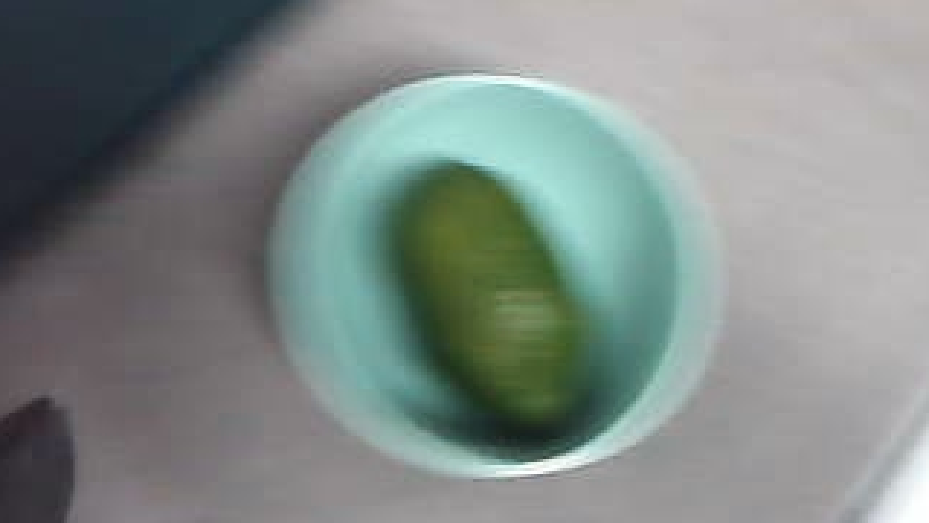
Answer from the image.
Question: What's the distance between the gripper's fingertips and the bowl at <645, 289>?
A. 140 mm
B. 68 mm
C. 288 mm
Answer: C

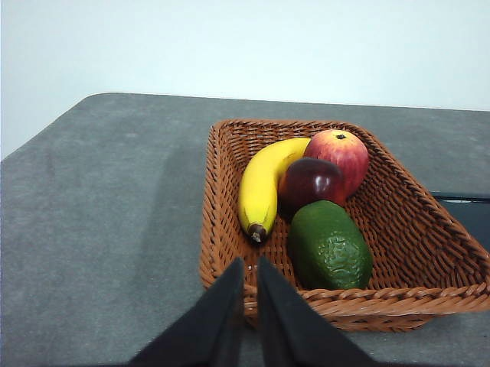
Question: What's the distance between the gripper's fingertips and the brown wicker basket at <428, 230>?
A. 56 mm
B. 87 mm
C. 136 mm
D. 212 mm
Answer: D

